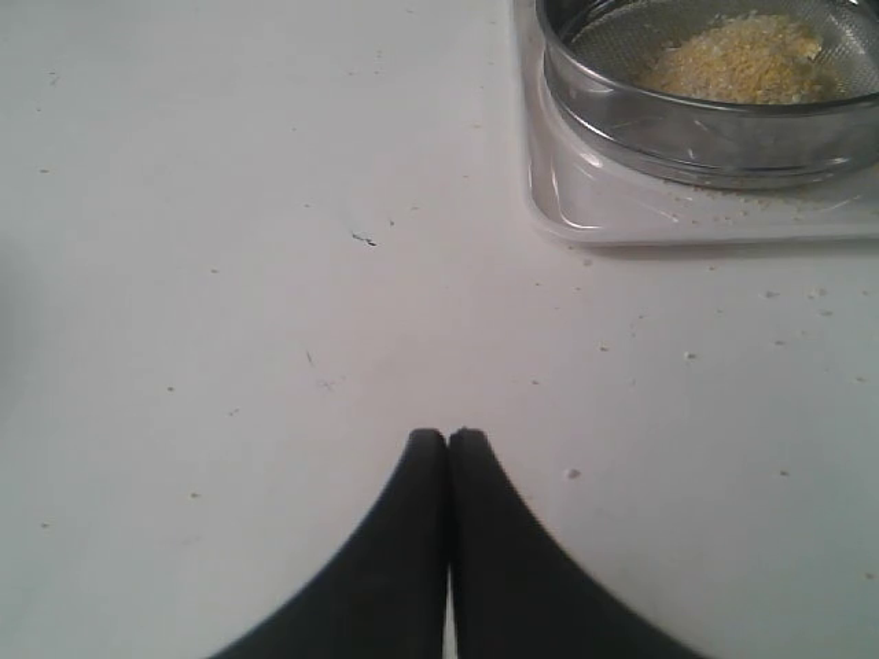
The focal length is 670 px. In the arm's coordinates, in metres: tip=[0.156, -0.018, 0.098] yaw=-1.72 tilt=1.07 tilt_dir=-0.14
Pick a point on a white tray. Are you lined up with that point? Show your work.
White tray: at (617, 218)
Spot straight below the gripper: (447, 641)
Gap right in the picture: about 0.080 m
Gap up in the picture: about 0.180 m
Picture right, in the arm's axes = (cos(yaw), sin(yaw)) = (cos(-1.72), sin(-1.72)) = (-0.149, -0.989)
Picture up, in the arm's axes = (-sin(yaw), cos(yaw)) = (0.989, -0.149)
Move = gap right * picture right + gap up * picture up = 0.080 * (-0.149, -0.989) + 0.180 * (0.989, -0.149) = (0.166, -0.106) m
Goal = tip + move = (0.156, -0.018) + (0.166, -0.106) = (0.322, -0.124) m
Length of the move = sqrt(0.166^2 + (-0.106)^2) = 0.197 m
Lined up (within 0.02 m)? 0.197 >= 0.02, so no
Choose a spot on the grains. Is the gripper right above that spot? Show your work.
Grains: at (742, 63)
Spot straight below the gripper: (447, 641)
Gap right in the picture: about 0.149 m
Gap up in the picture: about 0.260 m
Picture right, in the arm's axes = (cos(yaw), sin(yaw)) = (cos(-1.72), sin(-1.72)) = (-0.149, -0.989)
Picture up, in the arm's axes = (-sin(yaw), cos(yaw)) = (0.989, -0.149)
Move = gap right * picture right + gap up * picture up = 0.149 * (-0.149, -0.989) + 0.260 * (0.989, -0.149) = (0.235, -0.186) m
Goal = tip + move = (0.156, -0.018) + (0.235, -0.186) = (0.391, -0.204) m
Length of the move = sqrt(0.235^2 + (-0.186)^2) = 0.300 m
Lined up (within 0.02 m)? 0.300 >= 0.02, so no
